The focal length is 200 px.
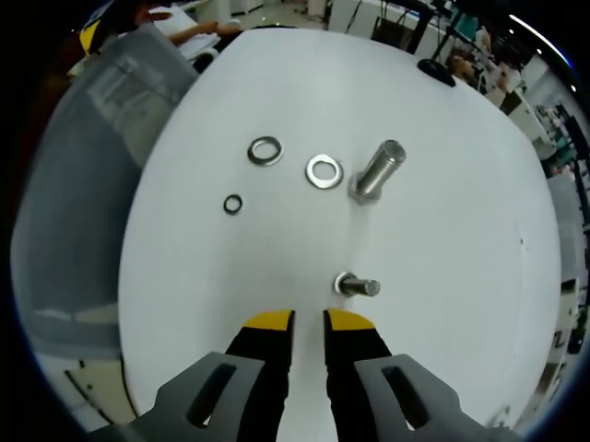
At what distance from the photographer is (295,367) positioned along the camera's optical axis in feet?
0.429

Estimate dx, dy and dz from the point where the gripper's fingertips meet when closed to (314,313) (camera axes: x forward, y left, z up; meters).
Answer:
(0.019, -0.006, -0.008)

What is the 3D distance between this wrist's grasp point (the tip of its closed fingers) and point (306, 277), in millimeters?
33

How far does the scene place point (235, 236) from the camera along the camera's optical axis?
158 millimetres

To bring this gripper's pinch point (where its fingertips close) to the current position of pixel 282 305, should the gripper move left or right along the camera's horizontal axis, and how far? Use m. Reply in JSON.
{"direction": "left", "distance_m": 0.019}

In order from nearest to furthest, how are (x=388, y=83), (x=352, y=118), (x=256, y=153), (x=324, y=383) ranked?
1. (x=324, y=383)
2. (x=256, y=153)
3. (x=352, y=118)
4. (x=388, y=83)

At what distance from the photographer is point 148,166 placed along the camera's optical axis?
0.571 ft

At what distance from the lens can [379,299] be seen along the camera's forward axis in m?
0.149

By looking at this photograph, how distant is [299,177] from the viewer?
0.175 meters

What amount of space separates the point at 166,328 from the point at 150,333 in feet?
0.085

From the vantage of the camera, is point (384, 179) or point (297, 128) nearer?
point (384, 179)

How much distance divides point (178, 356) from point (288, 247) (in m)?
0.152

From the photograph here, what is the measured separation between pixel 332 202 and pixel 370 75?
245 millimetres

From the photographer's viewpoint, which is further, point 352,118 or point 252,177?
point 352,118

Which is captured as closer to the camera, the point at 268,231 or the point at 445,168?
the point at 268,231

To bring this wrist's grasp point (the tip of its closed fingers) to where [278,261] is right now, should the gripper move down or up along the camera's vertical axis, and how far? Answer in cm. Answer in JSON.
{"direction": "up", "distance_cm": 3.3}

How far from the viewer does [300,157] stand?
18.1cm

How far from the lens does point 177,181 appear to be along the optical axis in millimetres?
169

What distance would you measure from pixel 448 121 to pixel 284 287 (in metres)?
0.348

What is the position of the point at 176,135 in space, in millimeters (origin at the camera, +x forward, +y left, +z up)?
(186, 153, 110)

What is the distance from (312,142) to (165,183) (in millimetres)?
162

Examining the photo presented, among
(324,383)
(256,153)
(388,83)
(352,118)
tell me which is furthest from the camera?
(388,83)

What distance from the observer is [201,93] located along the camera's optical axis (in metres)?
0.208

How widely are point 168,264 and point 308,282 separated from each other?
12.8cm

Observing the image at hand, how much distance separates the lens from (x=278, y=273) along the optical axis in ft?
0.498

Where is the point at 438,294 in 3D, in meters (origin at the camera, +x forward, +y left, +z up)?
(0.151, -0.136, -0.069)

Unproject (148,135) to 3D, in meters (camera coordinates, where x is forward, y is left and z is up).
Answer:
(0.207, 0.233, 0.137)
